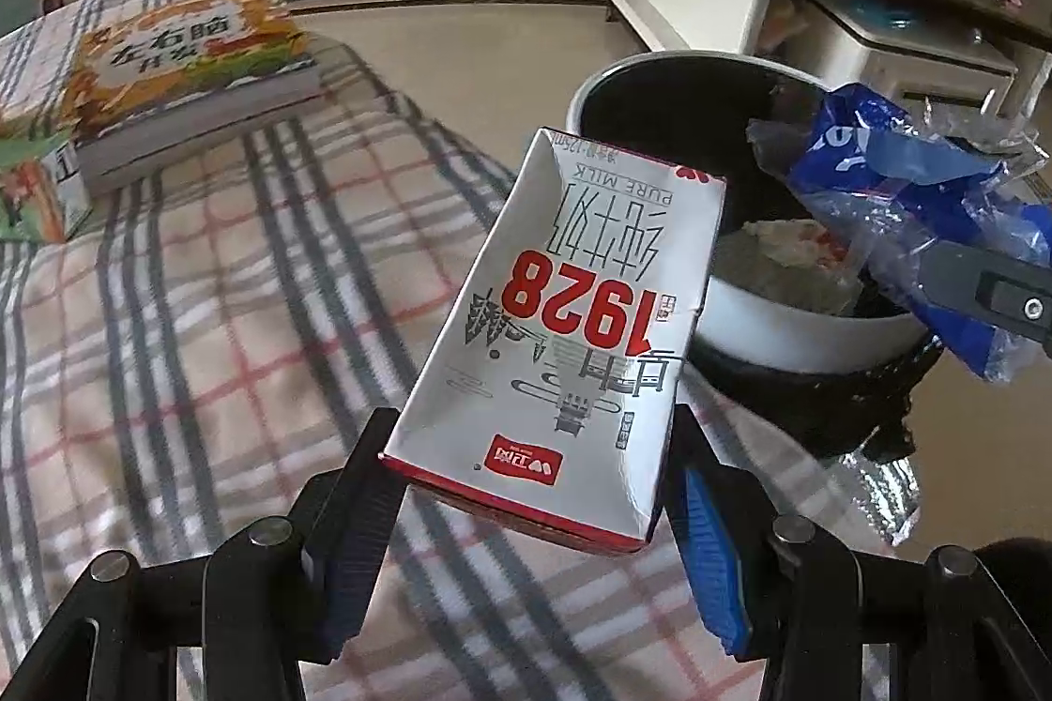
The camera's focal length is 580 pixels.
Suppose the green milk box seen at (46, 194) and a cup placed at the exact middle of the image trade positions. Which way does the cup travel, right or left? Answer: left
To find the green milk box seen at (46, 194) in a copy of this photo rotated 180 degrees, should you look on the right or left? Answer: right
